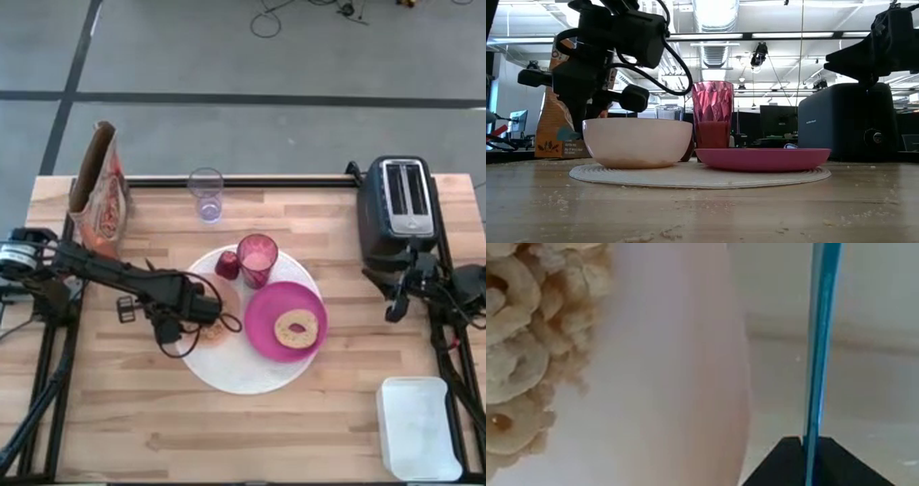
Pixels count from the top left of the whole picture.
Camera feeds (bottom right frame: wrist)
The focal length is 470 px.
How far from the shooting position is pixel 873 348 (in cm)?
15.1

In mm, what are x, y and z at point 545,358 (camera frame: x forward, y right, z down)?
(111, -35, -1)

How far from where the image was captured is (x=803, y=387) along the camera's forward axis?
158 mm

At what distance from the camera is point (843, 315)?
0.142 metres

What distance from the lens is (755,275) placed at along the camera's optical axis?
0.430 ft

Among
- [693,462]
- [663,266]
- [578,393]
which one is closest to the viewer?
[663,266]

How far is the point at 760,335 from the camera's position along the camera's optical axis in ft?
0.471

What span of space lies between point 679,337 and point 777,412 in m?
0.049

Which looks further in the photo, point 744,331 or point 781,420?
point 781,420

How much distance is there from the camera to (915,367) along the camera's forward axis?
0.158 m

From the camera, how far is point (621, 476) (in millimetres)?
168

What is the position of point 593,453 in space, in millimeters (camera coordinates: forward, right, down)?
(160, -36, 30)

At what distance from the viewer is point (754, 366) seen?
15.0 cm

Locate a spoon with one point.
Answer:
(826, 300)

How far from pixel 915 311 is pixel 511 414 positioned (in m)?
0.121

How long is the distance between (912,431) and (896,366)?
0.041 m

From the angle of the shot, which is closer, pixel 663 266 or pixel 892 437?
pixel 663 266

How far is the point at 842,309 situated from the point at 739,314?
0.032m
